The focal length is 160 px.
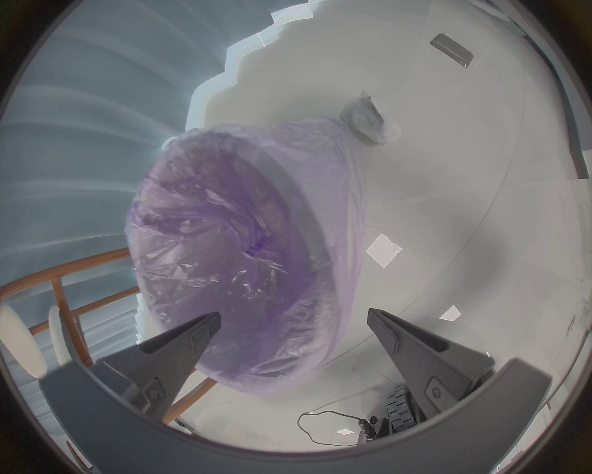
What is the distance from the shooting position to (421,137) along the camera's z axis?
0.782 ft

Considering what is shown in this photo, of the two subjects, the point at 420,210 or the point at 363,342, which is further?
the point at 363,342

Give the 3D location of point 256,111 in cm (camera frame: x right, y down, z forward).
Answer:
(-9.8, -31.3, 33.0)

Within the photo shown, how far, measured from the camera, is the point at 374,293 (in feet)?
1.002

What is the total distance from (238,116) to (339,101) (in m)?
0.255

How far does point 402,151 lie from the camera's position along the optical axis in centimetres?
25.7

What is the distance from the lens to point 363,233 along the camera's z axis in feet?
0.970

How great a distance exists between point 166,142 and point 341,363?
868 millimetres

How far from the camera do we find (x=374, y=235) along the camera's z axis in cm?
29.4

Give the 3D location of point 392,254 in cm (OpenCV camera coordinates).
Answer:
(19.1, 3.3, 28.7)

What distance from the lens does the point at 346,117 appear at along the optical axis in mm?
277

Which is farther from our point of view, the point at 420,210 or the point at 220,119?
the point at 220,119

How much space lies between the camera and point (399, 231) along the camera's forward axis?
0.278m

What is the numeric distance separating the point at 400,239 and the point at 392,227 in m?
0.028

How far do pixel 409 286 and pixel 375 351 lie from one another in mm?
184

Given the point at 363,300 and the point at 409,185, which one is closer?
the point at 409,185

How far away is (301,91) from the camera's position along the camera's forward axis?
0.294 m

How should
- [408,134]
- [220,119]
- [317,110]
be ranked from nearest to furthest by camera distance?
[408,134], [317,110], [220,119]

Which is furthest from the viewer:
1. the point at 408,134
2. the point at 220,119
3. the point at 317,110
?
the point at 220,119

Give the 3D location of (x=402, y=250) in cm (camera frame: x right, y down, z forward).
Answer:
(21.1, 2.5, 28.0)

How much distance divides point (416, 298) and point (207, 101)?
78.1 cm

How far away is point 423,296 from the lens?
273 mm

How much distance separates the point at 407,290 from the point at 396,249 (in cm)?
9.3
